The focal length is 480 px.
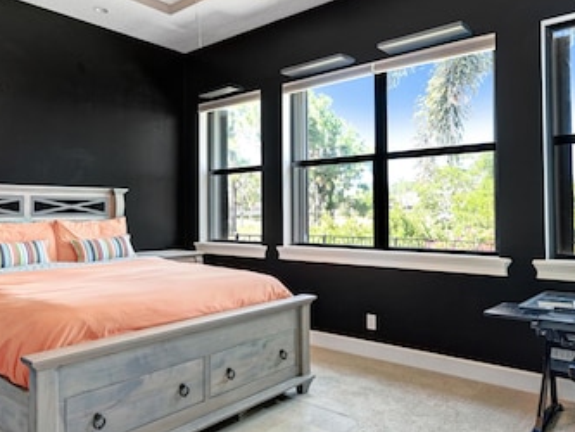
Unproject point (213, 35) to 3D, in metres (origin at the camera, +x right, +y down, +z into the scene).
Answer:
(-0.76, -1.86, 5.00)

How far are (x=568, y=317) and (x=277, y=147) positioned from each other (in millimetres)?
2929

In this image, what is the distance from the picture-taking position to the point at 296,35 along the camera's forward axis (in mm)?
4480

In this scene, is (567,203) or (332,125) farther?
(332,125)

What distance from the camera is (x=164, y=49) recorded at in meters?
5.33

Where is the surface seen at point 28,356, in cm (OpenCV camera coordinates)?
(-100, 54, 186)

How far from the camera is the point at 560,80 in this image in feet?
10.3

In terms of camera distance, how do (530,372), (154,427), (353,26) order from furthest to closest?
1. (353,26)
2. (530,372)
3. (154,427)

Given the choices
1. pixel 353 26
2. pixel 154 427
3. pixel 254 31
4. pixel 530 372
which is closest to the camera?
pixel 154 427

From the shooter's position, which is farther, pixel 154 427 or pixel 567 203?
pixel 567 203

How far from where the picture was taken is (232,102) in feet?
16.3

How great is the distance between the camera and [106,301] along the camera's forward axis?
2.32 m

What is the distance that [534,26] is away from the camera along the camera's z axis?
3.12 meters

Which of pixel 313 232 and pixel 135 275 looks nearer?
pixel 135 275

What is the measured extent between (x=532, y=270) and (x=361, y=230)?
142 centimetres

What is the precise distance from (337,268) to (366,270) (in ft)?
0.97

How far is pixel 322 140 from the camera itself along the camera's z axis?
446 centimetres

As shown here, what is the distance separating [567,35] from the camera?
311 centimetres

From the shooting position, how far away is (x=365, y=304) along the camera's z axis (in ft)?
12.9

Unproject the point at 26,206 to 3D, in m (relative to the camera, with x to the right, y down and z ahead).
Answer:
(-2.24, -0.08, 4.17)

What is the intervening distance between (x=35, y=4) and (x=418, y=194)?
3.67 metres

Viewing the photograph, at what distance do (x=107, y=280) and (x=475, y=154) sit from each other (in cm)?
266

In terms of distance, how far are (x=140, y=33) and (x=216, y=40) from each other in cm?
77
